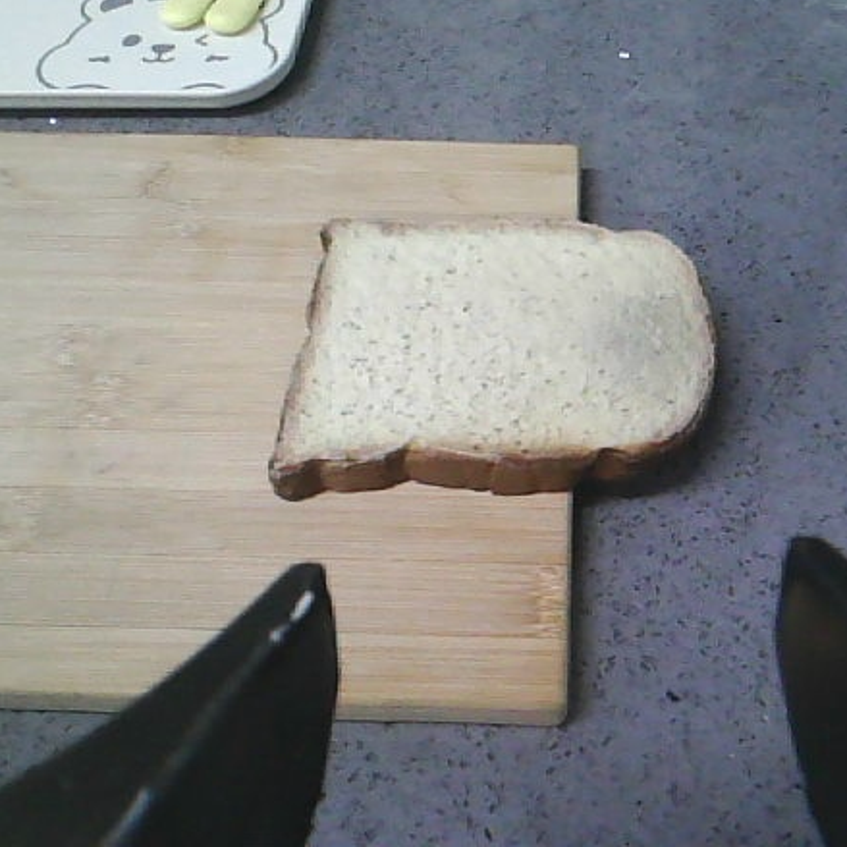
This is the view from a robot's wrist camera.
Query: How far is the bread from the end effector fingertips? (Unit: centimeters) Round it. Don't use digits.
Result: Twenty centimetres
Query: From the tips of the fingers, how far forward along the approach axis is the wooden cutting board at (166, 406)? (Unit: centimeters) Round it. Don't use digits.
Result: Twenty centimetres
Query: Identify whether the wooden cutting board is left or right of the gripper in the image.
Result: Left
